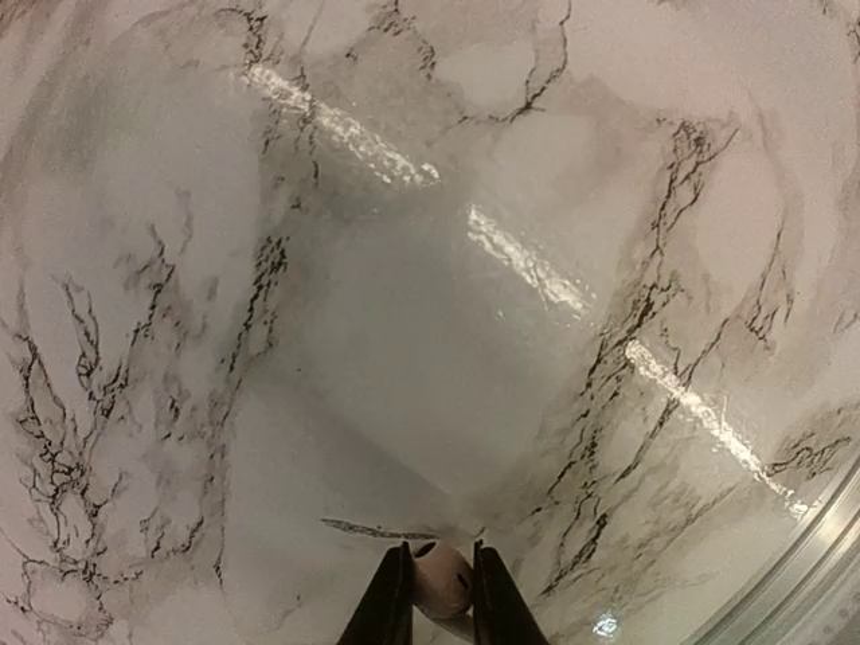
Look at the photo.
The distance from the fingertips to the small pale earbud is 0.3 in.
